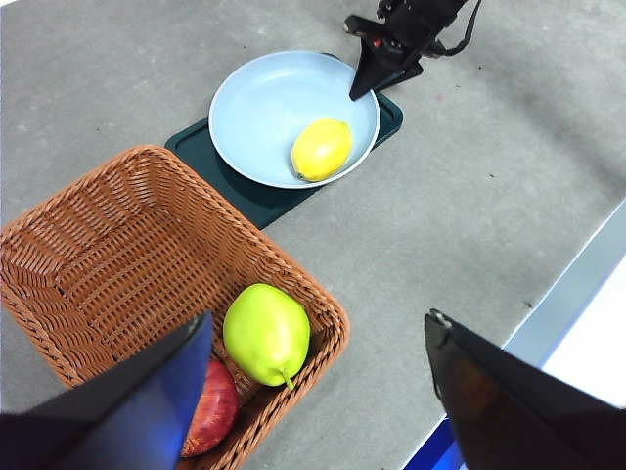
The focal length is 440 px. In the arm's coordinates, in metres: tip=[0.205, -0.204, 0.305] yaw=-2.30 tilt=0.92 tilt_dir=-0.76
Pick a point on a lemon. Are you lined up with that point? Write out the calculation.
Lemon: at (323, 148)
Where the gripper would land if it went straight down: (309, 449)
Offset right in the picture ≈ 0.013 m
Offset up in the picture ≈ 0.284 m
Picture right, in the arm's axes = (cos(yaw), sin(yaw)) = (cos(-2.30), sin(-2.30)) = (-0.666, -0.746)
Picture up, in the arm's axes = (-sin(yaw), cos(yaw)) = (0.746, -0.666)
Move = offset right * picture right + offset up * picture up = 0.013 * (-0.666, -0.746) + 0.284 * (0.746, -0.666) = (0.203, -0.199) m
Goal = tip + move = (0.205, -0.204) + (0.203, -0.199) = (0.408, -0.403) m
Distance to move = sqrt(0.203^2 + (-0.199)^2) = 0.284 m
Lined up (within 0.02 m)? 0.284 >= 0.02, so no
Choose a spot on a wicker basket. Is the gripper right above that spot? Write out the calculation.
Wicker basket: at (108, 235)
Where the gripper would land if it went straight down: (309, 449)
Offset right in the picture ≈ -0.209 m
Offset up in the picture ≈ 0.199 m
Picture right, in the arm's axes = (cos(yaw), sin(yaw)) = (cos(-2.30), sin(-2.30)) = (-0.666, -0.746)
Picture up, in the arm's axes = (-sin(yaw), cos(yaw)) = (0.746, -0.666)
Move = offset right * picture right + offset up * picture up = -0.209 * (-0.666, -0.746) + 0.199 * (0.746, -0.666) = (0.288, 0.023) m
Goal = tip + move = (0.205, -0.204) + (0.288, 0.023) = (0.493, -0.181) m
Distance to move = sqrt(0.288^2 + 0.023^2) = 0.289 m
Lined up (within 0.02 m)? 0.289 >= 0.02, so no
